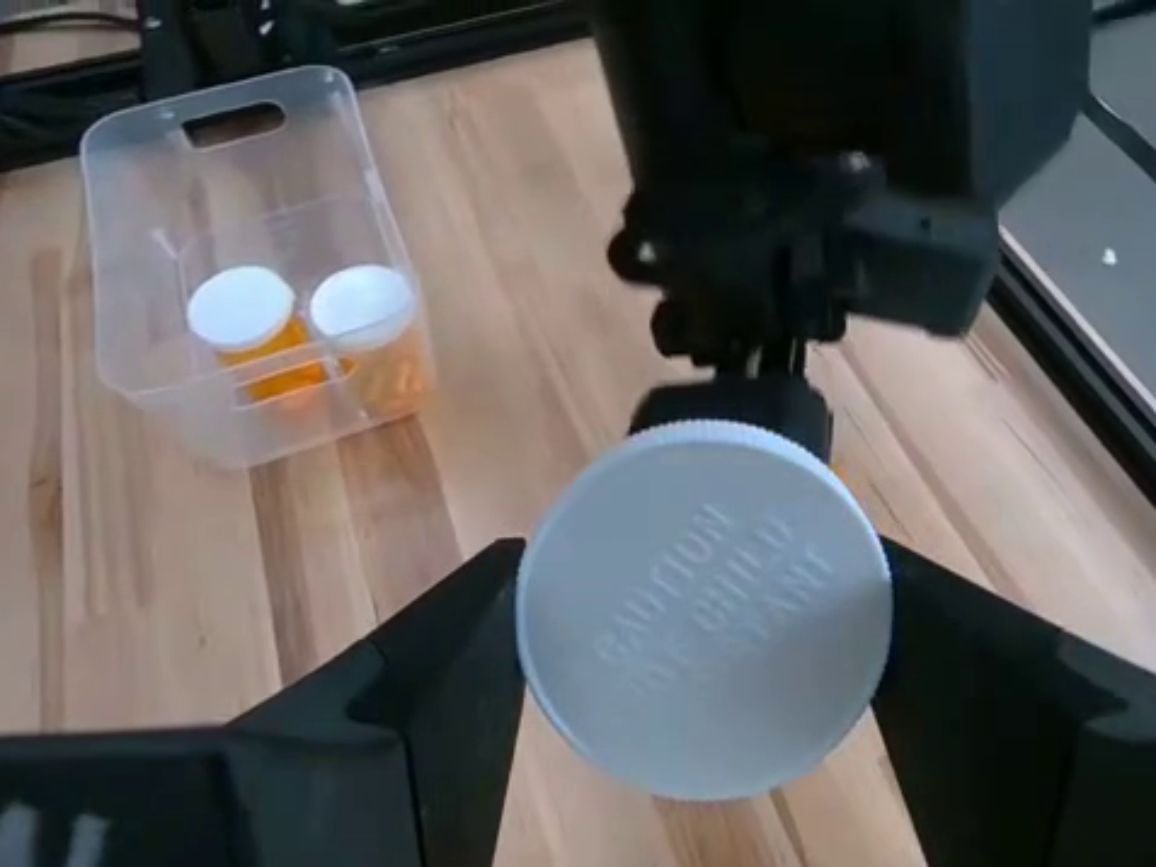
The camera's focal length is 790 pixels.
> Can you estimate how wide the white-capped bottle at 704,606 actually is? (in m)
0.045 m
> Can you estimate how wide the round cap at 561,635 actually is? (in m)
0.044 m
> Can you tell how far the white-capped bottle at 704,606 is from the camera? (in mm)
92 mm
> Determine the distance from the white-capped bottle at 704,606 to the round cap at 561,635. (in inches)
0.7 in
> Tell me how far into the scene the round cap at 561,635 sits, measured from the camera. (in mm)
93 mm
